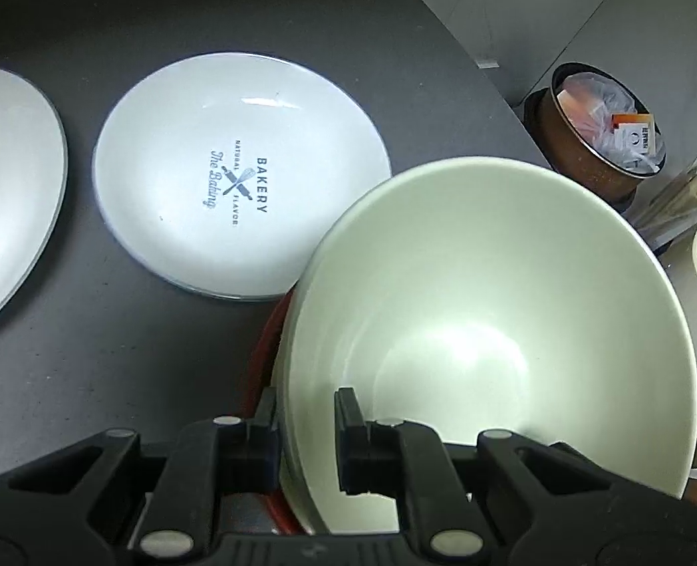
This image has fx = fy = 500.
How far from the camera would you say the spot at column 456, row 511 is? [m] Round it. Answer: 0.07
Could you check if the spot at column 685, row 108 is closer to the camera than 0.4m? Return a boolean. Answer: false
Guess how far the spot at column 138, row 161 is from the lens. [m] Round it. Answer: 0.26
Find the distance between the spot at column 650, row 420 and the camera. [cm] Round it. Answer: 18
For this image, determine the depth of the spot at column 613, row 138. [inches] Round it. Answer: 25
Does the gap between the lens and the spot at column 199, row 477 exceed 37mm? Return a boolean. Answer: true
